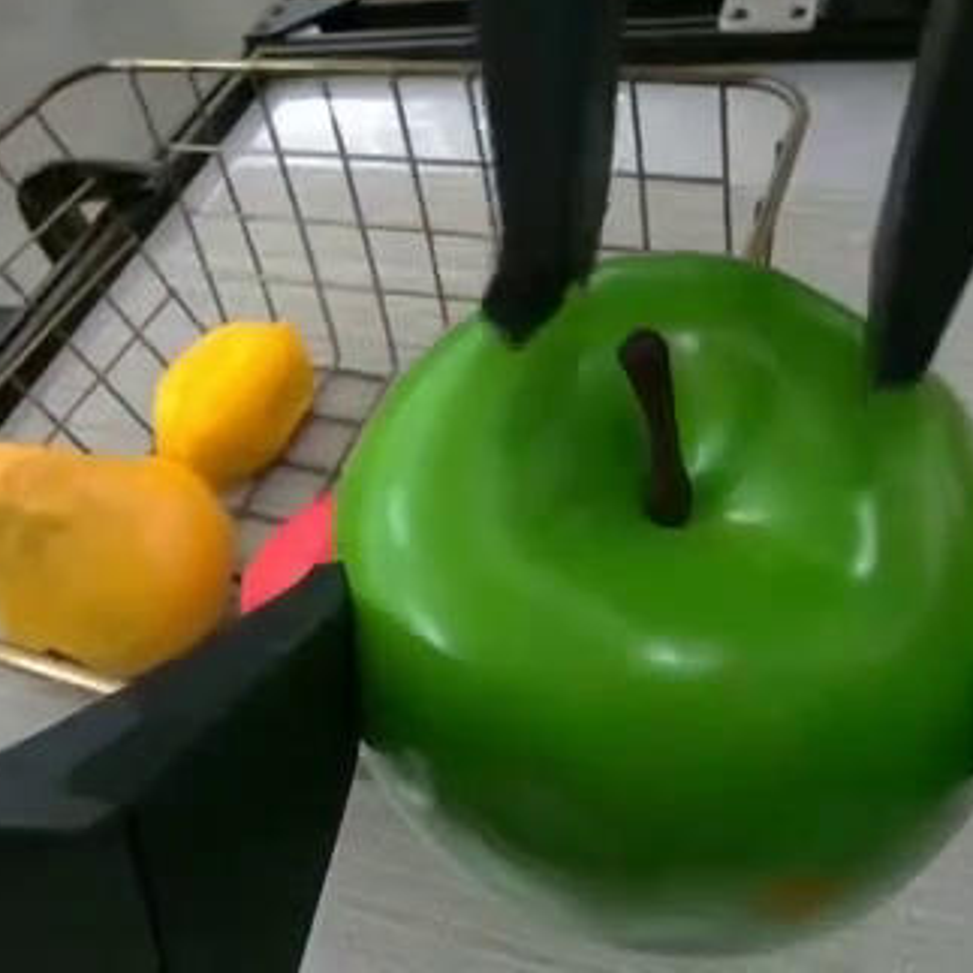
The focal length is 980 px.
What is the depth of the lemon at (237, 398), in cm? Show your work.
Physical size ≈ 5.4 cm
Opposite edges: (173, 360), (298, 434)
Size in pixels = √((298 − 173)² + (434 − 360)²) = 145 px
Distance = focal length × physical size ÷ size in pixels = 980 × 5.4 ÷ 145 = 36.5 cm
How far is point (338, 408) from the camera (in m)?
0.394
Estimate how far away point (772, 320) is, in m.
0.102
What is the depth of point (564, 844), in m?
0.088
